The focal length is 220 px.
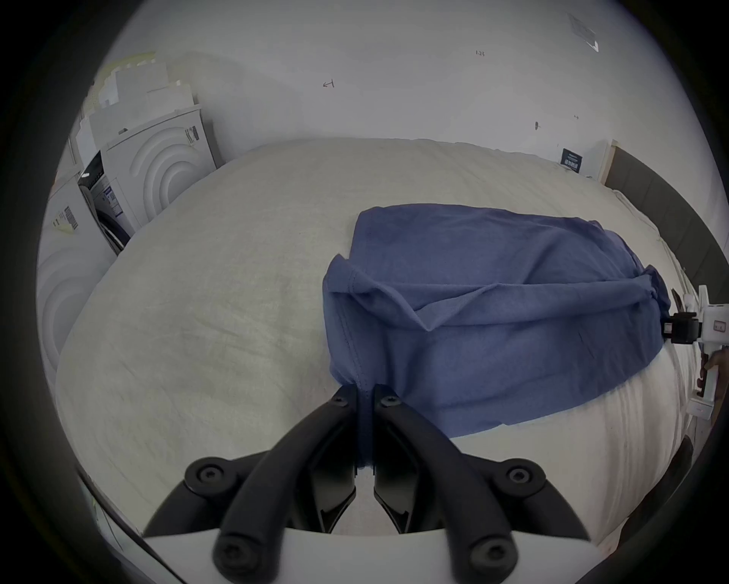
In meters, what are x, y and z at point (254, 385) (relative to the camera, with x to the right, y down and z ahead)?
(-0.086, 0.072, 0.144)

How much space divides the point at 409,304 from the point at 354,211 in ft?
0.592

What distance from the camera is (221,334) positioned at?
173 millimetres

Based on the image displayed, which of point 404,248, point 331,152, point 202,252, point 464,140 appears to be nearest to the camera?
point 404,248

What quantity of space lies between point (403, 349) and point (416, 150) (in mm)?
613

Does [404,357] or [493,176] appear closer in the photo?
[404,357]

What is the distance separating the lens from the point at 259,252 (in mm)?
243

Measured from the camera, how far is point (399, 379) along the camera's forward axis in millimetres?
138

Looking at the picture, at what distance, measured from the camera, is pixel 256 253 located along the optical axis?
242 millimetres

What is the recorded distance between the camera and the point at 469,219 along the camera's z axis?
0.826 ft

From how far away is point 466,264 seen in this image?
0.681ft

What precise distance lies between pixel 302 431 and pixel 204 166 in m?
1.135

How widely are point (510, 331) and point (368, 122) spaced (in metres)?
0.980

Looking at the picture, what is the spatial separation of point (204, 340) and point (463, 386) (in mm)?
231

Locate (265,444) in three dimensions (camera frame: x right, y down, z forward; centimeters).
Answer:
(-7.0, 10.7, 11.7)

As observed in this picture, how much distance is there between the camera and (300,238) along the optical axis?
0.838 feet

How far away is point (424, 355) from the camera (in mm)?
149

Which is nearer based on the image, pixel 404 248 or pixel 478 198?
pixel 404 248

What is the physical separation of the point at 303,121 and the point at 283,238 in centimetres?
87.1

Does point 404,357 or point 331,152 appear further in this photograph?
point 331,152

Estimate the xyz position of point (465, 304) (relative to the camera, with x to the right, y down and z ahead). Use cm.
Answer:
(8.1, 0.9, 16.1)

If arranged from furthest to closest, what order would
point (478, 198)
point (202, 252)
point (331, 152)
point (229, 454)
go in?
1. point (331, 152)
2. point (478, 198)
3. point (202, 252)
4. point (229, 454)

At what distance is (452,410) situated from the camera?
0.129 meters
